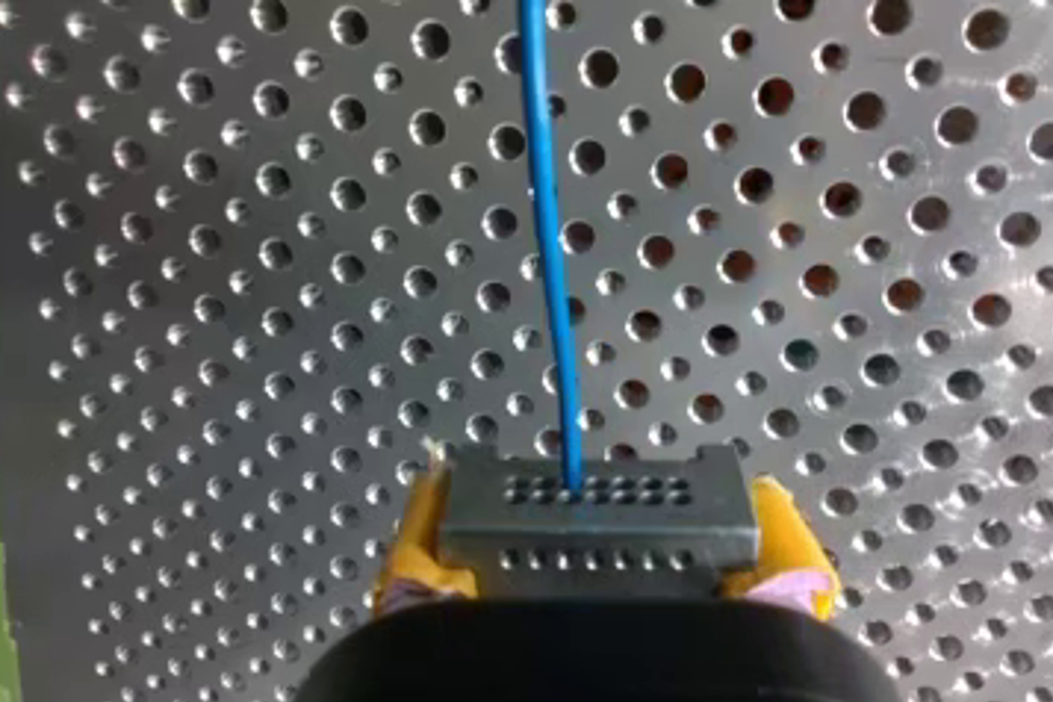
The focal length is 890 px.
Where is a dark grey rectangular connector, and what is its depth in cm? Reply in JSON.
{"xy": [644, 538], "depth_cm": 11.2}
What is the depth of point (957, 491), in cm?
23.6
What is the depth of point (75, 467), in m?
0.283
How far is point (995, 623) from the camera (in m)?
0.252
